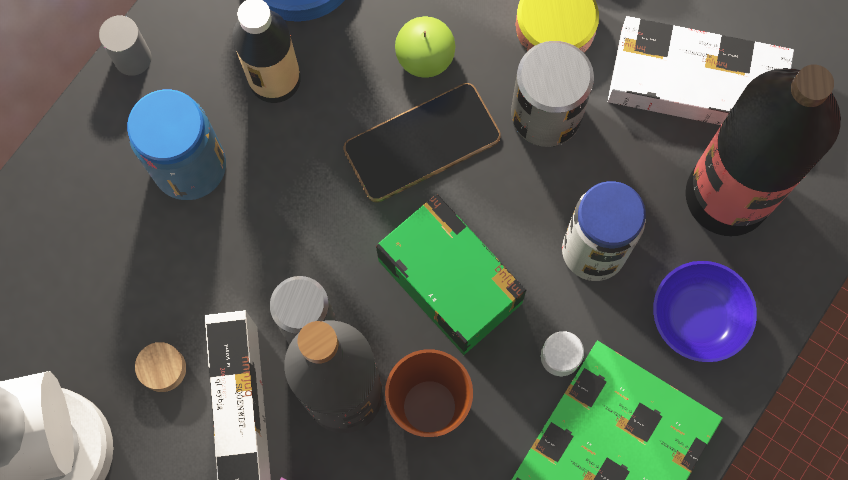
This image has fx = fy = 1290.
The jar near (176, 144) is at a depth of 1.20 meters.
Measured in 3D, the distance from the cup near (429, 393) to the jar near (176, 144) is 0.34 meters.
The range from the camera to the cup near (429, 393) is 1.27 meters.
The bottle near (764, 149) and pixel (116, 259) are 0.65 meters apart.
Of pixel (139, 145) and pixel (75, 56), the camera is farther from pixel (75, 56).
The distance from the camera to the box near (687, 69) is 1.32 meters.
